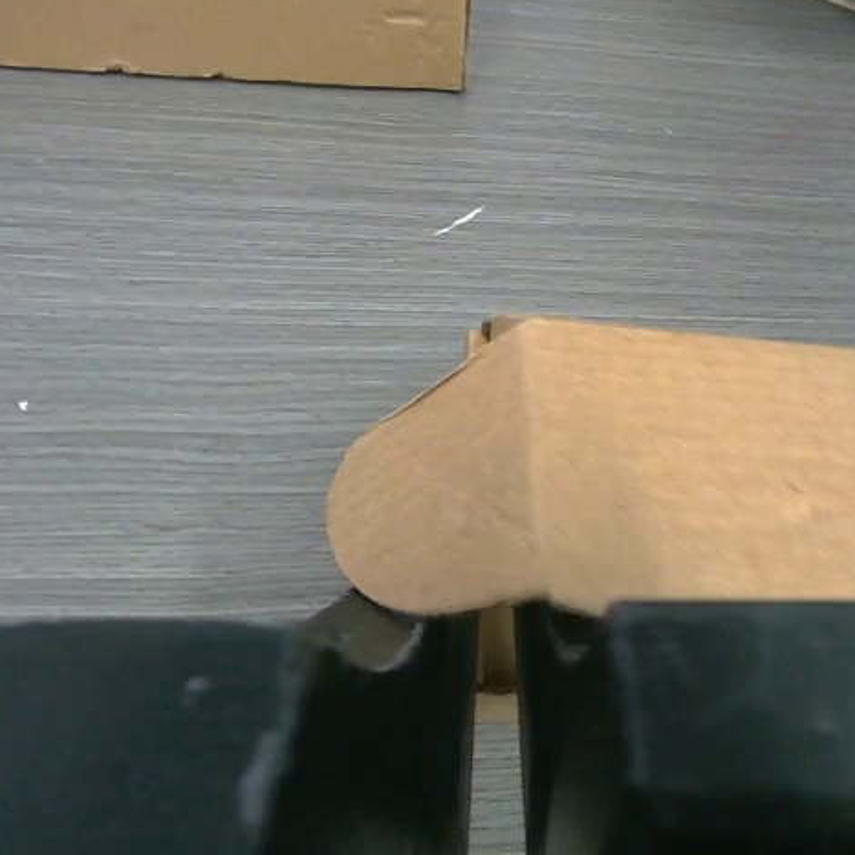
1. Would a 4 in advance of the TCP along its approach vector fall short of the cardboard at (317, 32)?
yes
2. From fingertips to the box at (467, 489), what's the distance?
The distance from the fingertips to the box at (467, 489) is 2.9 in.
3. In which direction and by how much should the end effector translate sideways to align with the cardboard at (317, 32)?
The arm's lateral step to align the jaws with the cardboard at (317, 32) is 2.9 in left.
